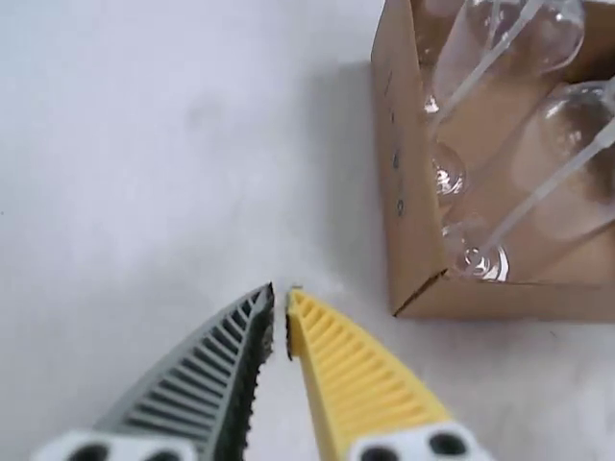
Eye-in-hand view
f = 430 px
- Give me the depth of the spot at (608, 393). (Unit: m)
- approximately 0.182 m
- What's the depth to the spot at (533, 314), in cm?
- approximately 18.7 cm
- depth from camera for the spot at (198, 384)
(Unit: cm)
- approximately 9.1 cm
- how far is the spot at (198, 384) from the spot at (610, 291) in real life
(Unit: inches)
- approximately 5.8 in
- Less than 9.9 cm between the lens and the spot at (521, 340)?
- no
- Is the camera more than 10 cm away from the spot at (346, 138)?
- yes
